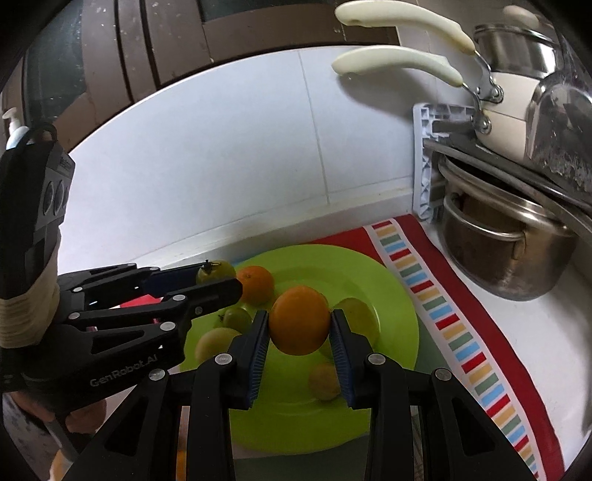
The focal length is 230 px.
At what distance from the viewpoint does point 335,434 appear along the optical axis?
114 millimetres

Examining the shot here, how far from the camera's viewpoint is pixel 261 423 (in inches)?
5.19

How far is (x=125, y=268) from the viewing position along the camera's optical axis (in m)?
0.136

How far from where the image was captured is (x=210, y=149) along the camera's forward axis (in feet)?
0.710

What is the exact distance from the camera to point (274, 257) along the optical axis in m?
0.270

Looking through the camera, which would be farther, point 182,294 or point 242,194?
point 242,194

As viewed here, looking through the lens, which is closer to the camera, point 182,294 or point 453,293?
point 182,294

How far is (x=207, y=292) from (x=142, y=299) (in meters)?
0.222

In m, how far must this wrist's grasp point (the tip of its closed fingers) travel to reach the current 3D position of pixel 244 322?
0.091

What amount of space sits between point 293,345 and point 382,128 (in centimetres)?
26.5

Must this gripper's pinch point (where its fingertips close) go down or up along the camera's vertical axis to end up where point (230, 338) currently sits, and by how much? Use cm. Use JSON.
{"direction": "down", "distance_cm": 2.7}

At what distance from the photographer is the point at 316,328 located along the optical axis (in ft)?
0.349

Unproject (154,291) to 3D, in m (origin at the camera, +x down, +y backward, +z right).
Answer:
(0.025, -0.133, -0.100)

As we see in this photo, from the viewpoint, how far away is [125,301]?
12.1cm

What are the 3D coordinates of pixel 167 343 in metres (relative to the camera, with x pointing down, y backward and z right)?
(0.035, -0.074, -0.052)

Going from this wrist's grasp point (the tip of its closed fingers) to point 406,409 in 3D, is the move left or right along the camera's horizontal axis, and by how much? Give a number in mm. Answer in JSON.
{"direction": "right", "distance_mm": 30}

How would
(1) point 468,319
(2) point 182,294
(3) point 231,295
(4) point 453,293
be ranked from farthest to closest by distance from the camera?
1. (4) point 453,293
2. (1) point 468,319
3. (3) point 231,295
4. (2) point 182,294

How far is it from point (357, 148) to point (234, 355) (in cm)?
26.0

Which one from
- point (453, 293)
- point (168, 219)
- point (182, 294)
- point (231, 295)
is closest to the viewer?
point (182, 294)

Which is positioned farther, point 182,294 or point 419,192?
point 419,192

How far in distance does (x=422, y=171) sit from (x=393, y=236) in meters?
0.092

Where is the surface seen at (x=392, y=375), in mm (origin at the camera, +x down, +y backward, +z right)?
(42, -66, 32)

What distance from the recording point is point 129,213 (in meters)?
0.229

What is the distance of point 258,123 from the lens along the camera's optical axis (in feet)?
0.698

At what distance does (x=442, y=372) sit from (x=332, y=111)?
0.844ft

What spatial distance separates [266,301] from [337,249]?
0.097 meters

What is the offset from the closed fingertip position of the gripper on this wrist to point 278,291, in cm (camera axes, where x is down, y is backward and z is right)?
(0.3, -11.4, -2.4)
